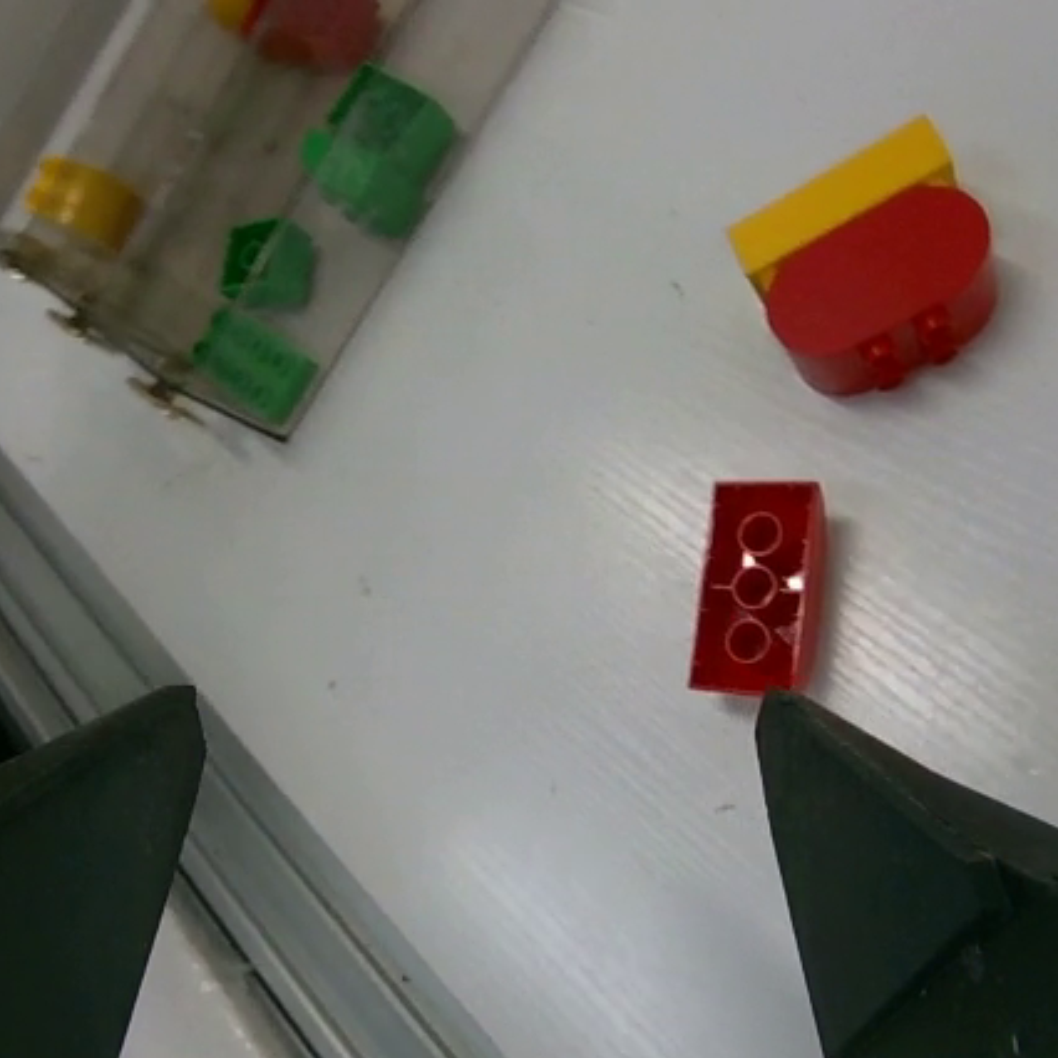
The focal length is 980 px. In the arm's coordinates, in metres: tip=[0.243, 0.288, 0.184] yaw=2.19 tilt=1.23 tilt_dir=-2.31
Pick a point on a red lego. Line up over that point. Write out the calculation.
Red lego: at (758, 614)
Spot straight below the gripper: (782, 799)
Error right in the picture ≈ 0.003 m
Error up in the picture ≈ 0.051 m
Picture right, in the arm's axes = (cos(yaw), sin(yaw)) = (cos(2.19), sin(2.19)) = (-0.580, 0.814)
Picture up, in the arm's axes = (-sin(yaw), cos(yaw)) = (-0.814, -0.580)
Move = error right × picture right + error up × picture up = 0.003 × (-0.580, 0.814) + 0.051 × (-0.814, -0.580) = (-0.043, -0.027) m
Goal = tip + move = (0.243, 0.288) + (-0.043, -0.027) = (0.200, 0.261) m
Distance to move = √((-0.043)² + (-0.027)²) = 0.051 m
Lined up to begin with (within 0.02 m)? 0.051 ≥ 0.02, so no
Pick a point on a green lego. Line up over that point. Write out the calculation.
Green lego: at (383, 142)
Spot straight below the gripper: (782, 799)
Error right in the picture ≈ -0.120 m
Error up in the picture ≈ 0.250 m
Picture right, in the arm's axes = (cos(yaw), sin(yaw)) = (cos(2.19), sin(2.19)) = (-0.580, 0.814)
Picture up, in the arm's axes = (-sin(yaw), cos(yaw)) = (-0.814, -0.580)
Move = error right × picture right + error up × picture up = -0.120 × (-0.580, 0.814) + 0.250 × (-0.814, -0.580) = (-0.134, -0.243) m
Goal = tip + move = (0.243, 0.288) + (-0.134, -0.243) = (0.109, 0.045) m
Distance to move = √((-0.134)² + (-0.243)²) = 0.277 m
Lined up to begin with (within 0.02 m)? 0.277 ≥ 0.02, so no
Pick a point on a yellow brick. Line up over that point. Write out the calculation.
Yellow brick: at (915, 155)
Spot straight below the gripper: (782, 799)
Error right in the picture ≈ 0.063 m
Error up in the picture ≈ 0.175 m
Picture right, in the arm's axes = (cos(yaw), sin(yaw)) = (cos(2.19), sin(2.19)) = (-0.580, 0.814)
Picture up, in the arm's axes = (-sin(yaw), cos(yaw)) = (-0.814, -0.580)
Move = error right × picture right + error up × picture up = 0.063 × (-0.580, 0.814) + 0.175 × (-0.814, -0.580) = (-0.179, -0.050) m
Goal = tip + move = (0.243, 0.288) + (-0.179, -0.050) = (0.064, 0.238) m
Distance to move = √((-0.179)² + (-0.050)²) = 0.186 m
Lined up to begin with (within 0.02 m)? 0.186 ≥ 0.02, so no
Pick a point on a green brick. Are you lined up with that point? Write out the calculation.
Green brick: at (239, 353)
Spot straight below the gripper: (782, 799)
Error right in the picture ≈ -0.183 m
Error up in the picture ≈ 0.174 m
Picture right, in the arm's axes = (cos(yaw), sin(yaw)) = (cos(2.19), sin(2.19)) = (-0.580, 0.814)
Picture up, in the arm's axes = (-sin(yaw), cos(yaw)) = (-0.814, -0.580)
Move = error right × picture right + error up × picture up = -0.183 × (-0.580, 0.814) + 0.174 × (-0.814, -0.580) = (-0.035, -0.250) m
Goal = tip + move = (0.243, 0.288) + (-0.035, -0.250) = (0.208, 0.038) m
Distance to move = √((-0.035)² + (-0.250)²) = 0.252 m
Lined up (within 0.02 m)? 0.252 ≥ 0.02, so no
